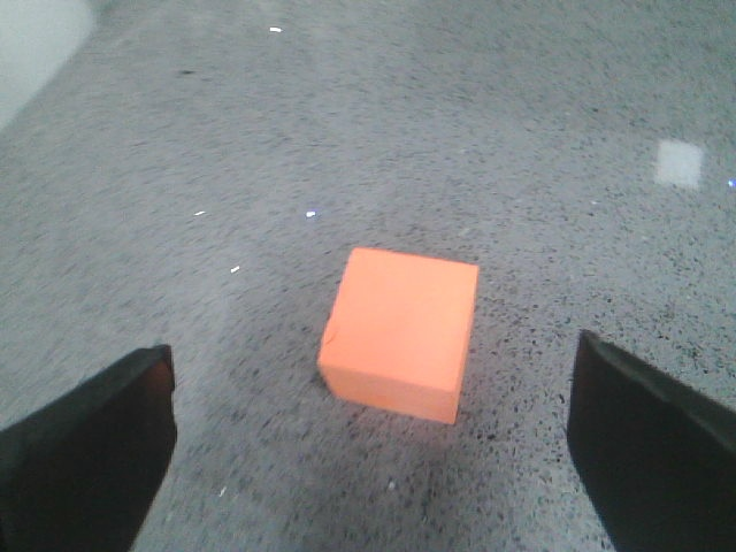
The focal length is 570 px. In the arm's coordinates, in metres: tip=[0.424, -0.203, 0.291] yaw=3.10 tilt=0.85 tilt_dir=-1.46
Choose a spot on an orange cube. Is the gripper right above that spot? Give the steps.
Orange cube: at (397, 332)
Where the gripper would land: (414, 492)
Error right in the image ≈ -0.003 m
Error up in the image ≈ 0.059 m
Image right, in the arm's axes = (cos(yaw), sin(yaw)) = (cos(3.10), sin(3.10)) = (-0.999, 0.042)
Image up, in the arm's axes = (-sin(yaw), cos(yaw)) = (-0.042, -0.999)
Move = error right × image right + error up × image up = -0.003 × (-0.999, 0.042) + 0.059 × (-0.042, -0.999) = (0.001, -0.059) m
Target = tip + move = (0.424, -0.203) + (0.001, -0.059) = (0.425, -0.262) m
Length of the move = √(0.001² + (-0.059)²) = 0.059 m
Lined up (within 0.02 m)? 0.059 ≥ 0.02, so no
